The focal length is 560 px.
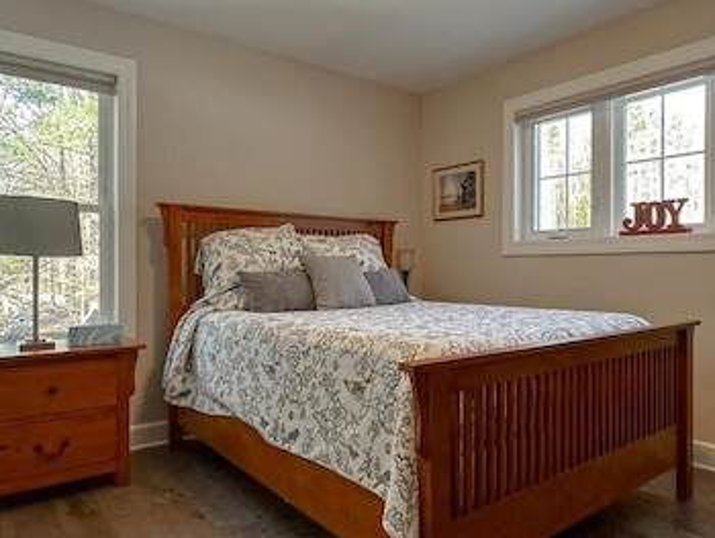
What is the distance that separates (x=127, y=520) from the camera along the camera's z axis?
2239 mm

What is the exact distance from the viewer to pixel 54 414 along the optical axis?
2.44 metres

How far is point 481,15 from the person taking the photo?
124 inches

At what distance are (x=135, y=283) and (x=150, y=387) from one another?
0.60m

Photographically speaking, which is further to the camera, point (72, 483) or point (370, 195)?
point (370, 195)

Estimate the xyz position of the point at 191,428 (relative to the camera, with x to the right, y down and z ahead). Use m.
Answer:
(-0.86, 0.83, 2.93)

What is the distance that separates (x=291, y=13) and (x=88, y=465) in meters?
2.50

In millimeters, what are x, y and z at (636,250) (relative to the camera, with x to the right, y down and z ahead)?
(1532, -95, 3046)

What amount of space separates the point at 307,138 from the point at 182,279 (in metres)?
1.33

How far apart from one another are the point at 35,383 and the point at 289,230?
1.53m

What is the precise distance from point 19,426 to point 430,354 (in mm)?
1837

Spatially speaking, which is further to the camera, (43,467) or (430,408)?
(43,467)

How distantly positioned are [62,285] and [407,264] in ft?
7.40

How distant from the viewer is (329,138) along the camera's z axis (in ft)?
13.1

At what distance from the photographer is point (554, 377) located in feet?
5.91

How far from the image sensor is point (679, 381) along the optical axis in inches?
93.2

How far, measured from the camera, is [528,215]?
3.72m

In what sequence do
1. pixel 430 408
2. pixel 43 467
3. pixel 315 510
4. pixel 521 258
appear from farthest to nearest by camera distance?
pixel 521 258 > pixel 43 467 > pixel 315 510 > pixel 430 408

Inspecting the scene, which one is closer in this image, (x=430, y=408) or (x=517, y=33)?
(x=430, y=408)

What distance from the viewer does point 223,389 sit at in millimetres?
2475

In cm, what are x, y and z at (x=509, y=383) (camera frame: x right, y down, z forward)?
(45, 34, 165)

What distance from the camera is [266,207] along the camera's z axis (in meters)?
3.66

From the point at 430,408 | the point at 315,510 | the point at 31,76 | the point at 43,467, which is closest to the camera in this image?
the point at 430,408
